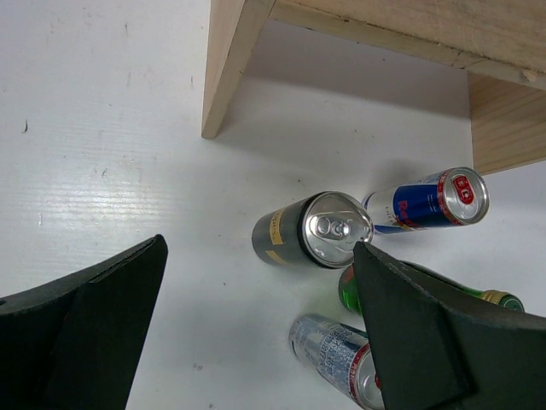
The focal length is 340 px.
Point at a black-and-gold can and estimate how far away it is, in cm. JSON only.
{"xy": [316, 231], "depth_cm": 23.1}
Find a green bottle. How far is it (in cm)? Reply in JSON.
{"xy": [347, 289], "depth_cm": 36.7}
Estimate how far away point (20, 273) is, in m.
0.294
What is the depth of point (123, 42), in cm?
34.8
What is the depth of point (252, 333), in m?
0.349
